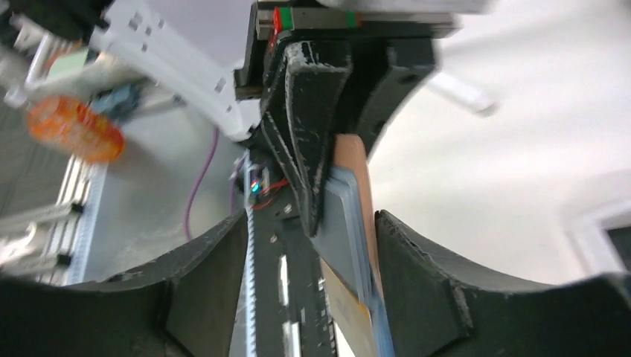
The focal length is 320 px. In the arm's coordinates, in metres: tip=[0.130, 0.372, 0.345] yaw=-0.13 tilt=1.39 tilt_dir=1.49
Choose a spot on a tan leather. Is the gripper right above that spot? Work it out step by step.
Tan leather: at (349, 156)
Spot straight below the gripper: (325, 233)
Error right in the picture ≈ 0.022 m
Error up in the picture ≈ 0.020 m
Picture right, in the arm's axes = (cos(yaw), sin(yaw)) = (cos(-0.13), sin(-0.13)) = (0.992, -0.130)
Picture up, in the arm's axes = (-sin(yaw), cos(yaw)) = (0.130, 0.992)
Move = error right * picture right + error up * picture up = 0.022 * (0.992, -0.130) + 0.020 * (0.130, 0.992) = (0.024, 0.017) m
New position = tip + move = (0.130, 0.372) + (0.024, 0.017) = (0.154, 0.389) m
Distance to move = sqrt(0.024^2 + 0.017^2) = 0.029 m
Lined up (within 0.02 m)? 0.029 >= 0.02, so no
